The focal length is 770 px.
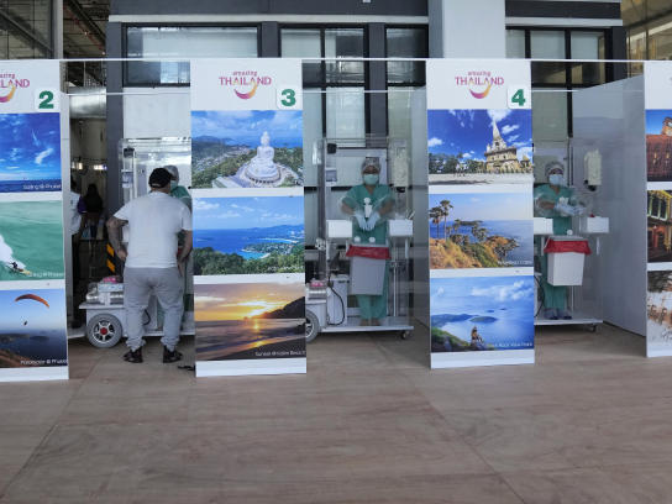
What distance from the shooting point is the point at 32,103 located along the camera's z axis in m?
5.88

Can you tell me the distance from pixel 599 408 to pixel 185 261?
3669 mm

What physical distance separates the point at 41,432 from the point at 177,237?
217cm

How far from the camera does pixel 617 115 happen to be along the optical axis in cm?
733

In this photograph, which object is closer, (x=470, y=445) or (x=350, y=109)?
(x=470, y=445)

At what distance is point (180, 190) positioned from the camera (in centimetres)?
728

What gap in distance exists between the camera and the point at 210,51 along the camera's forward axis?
10.1 m

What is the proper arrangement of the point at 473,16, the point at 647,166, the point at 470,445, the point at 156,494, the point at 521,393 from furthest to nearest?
1. the point at 473,16
2. the point at 647,166
3. the point at 521,393
4. the point at 470,445
5. the point at 156,494

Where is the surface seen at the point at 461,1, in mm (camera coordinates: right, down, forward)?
(1521, -3037, 9154)

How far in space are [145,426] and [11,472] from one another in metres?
0.91

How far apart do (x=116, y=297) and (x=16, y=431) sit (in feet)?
8.20

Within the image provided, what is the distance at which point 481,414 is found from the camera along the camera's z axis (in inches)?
198

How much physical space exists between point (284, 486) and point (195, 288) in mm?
2422

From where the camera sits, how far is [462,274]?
625 centimetres

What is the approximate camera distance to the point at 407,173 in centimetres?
762

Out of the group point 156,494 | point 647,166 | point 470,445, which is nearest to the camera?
point 156,494

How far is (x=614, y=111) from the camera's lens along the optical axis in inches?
291

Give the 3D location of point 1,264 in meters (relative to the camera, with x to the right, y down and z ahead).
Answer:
(-2.61, 0.10, 5.94)

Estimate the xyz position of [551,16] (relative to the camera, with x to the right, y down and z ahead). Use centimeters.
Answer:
(305, -333, 1072)

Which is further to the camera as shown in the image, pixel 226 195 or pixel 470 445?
pixel 226 195

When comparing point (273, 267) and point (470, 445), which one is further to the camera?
point (273, 267)

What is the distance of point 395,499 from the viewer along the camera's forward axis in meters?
3.73

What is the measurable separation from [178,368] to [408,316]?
94.8 inches
